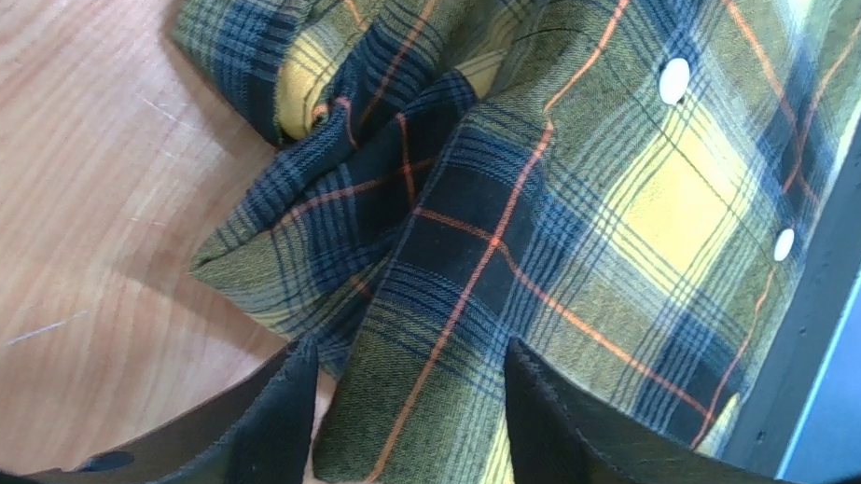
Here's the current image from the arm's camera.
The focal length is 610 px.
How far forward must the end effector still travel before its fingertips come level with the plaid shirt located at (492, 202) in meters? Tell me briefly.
0.031 m ahead.
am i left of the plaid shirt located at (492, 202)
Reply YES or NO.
YES
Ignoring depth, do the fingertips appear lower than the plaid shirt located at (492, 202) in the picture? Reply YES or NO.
YES.
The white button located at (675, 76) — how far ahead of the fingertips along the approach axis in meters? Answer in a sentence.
It's 0.076 m.
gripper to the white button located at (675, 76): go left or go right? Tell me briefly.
Should be right.
